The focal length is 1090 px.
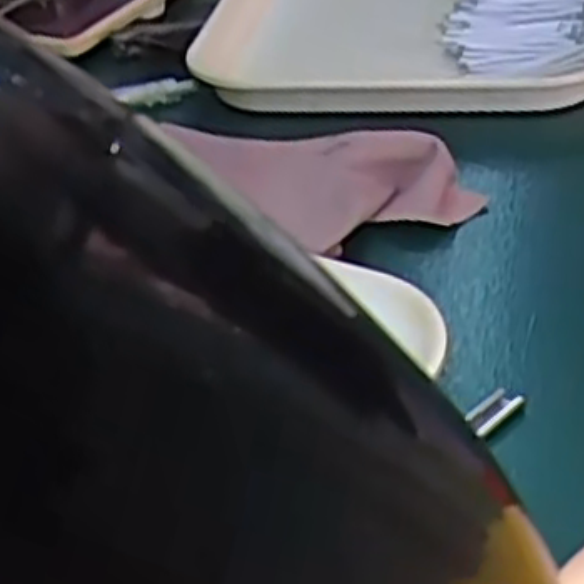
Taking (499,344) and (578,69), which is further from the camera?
(578,69)

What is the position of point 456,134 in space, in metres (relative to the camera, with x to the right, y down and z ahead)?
(0.083, -0.079, 0.553)

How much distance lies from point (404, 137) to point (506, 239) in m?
0.062

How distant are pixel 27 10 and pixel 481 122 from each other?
15.53 inches

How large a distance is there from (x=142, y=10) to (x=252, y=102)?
0.162m

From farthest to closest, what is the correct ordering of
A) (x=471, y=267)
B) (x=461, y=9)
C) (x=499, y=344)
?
(x=461, y=9) > (x=471, y=267) > (x=499, y=344)

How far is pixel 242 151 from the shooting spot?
0.499m

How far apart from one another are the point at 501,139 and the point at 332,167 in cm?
11.7

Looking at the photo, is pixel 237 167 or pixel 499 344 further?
pixel 237 167

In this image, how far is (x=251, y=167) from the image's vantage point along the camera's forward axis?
1.614ft

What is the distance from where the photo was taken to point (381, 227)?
461mm

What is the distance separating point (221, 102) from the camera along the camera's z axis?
0.585 m

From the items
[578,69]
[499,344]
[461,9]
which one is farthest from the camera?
[461,9]

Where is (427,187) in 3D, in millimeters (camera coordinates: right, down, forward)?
(59, -45, 471)

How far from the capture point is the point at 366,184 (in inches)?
18.60

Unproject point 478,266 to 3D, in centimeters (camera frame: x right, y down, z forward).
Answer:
(7.5, -1.0, 43.7)

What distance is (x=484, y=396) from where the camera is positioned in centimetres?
37.0

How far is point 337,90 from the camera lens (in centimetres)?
54.8

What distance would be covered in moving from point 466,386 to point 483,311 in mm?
48

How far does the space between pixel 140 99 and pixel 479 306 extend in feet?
0.838

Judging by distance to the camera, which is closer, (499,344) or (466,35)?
(499,344)

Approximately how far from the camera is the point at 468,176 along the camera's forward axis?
19.75 inches

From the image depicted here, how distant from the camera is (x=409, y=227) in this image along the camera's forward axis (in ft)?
1.505
